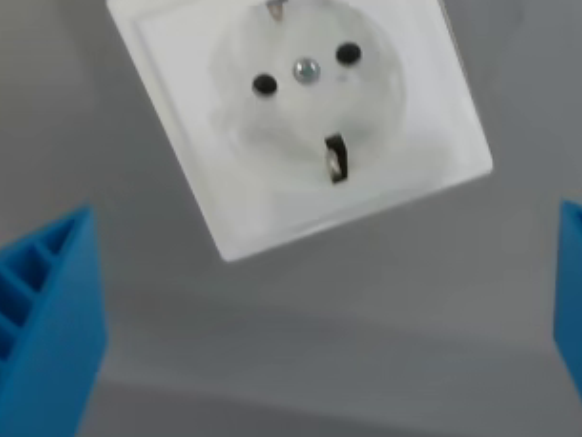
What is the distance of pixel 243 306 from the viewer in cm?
30.4

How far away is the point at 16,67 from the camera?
28.2 cm

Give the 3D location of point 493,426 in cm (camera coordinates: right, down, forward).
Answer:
(5.6, 5.7, 31.5)

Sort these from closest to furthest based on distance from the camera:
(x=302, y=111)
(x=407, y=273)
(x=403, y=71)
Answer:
(x=403, y=71) < (x=302, y=111) < (x=407, y=273)

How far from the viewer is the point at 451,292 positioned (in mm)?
300

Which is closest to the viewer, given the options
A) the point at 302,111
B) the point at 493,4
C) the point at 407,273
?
the point at 302,111

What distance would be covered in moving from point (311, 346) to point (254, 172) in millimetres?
83

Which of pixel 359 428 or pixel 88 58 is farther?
pixel 359 428

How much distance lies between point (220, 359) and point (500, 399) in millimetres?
77

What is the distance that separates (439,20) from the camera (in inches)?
8.83

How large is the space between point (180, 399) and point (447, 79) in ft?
0.435

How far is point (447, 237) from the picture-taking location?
294 millimetres

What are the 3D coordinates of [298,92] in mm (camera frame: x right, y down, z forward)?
(2, -27, 248)

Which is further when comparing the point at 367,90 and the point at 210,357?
the point at 210,357

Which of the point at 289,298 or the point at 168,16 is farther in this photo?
the point at 289,298

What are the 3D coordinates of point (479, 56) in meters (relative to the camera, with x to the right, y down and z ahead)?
(0.045, -0.039, 0.275)

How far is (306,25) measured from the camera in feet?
0.790

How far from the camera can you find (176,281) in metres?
0.302

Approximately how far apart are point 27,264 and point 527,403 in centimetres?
20.3

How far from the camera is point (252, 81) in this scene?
9.72 inches

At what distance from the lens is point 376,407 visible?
31.4 centimetres

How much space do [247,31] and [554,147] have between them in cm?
9.0

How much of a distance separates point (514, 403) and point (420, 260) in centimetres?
5.0
